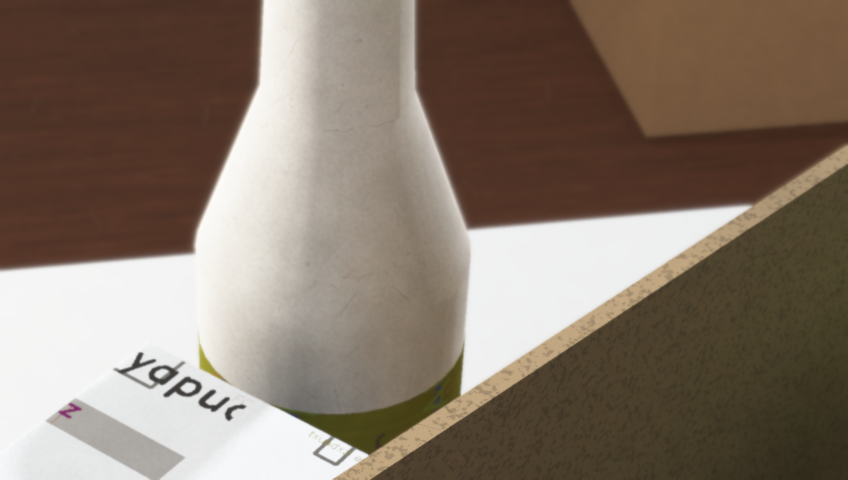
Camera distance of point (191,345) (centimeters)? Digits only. 58.7
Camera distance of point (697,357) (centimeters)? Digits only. 36.8
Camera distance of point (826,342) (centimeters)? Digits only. 41.5
